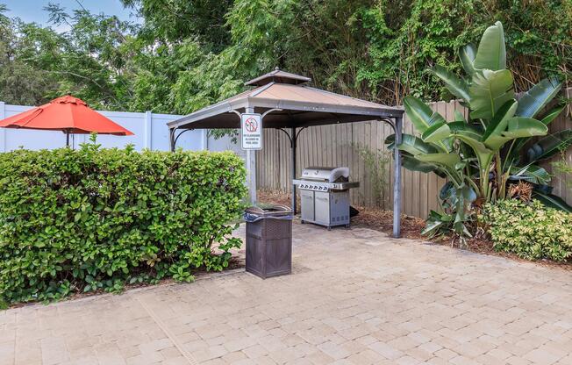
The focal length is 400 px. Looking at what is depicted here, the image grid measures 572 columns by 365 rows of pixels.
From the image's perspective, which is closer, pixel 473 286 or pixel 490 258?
pixel 473 286

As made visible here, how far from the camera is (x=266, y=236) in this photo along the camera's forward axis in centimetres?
450

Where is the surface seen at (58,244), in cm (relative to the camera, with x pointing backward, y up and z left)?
(-375, -58, 214)

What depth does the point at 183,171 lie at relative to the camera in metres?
4.30

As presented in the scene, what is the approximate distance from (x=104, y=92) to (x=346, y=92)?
11.7m

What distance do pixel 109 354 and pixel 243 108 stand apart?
3.09 metres

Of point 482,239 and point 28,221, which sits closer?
point 28,221

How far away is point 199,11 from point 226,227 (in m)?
10.00

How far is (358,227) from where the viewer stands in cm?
743

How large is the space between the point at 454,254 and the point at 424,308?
216cm

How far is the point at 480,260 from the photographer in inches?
205

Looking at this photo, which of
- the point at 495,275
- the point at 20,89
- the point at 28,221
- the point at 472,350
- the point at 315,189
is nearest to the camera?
the point at 472,350

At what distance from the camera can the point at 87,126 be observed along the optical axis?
595 centimetres

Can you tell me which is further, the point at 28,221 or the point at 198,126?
the point at 198,126

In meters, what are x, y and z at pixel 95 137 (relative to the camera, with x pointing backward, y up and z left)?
(-4.14, 0.47, 1.98)

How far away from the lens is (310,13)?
8.94m

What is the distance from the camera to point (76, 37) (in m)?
15.5

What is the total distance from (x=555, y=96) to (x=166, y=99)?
11052 millimetres

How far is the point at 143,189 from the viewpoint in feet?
13.5

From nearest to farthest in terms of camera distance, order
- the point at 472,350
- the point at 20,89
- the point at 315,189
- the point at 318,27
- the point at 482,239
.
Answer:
the point at 472,350
the point at 482,239
the point at 315,189
the point at 318,27
the point at 20,89

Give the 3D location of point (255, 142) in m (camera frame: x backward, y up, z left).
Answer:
(-4.68, 0.47, 0.35)

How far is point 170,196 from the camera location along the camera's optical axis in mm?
4293

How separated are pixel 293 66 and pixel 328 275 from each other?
697cm
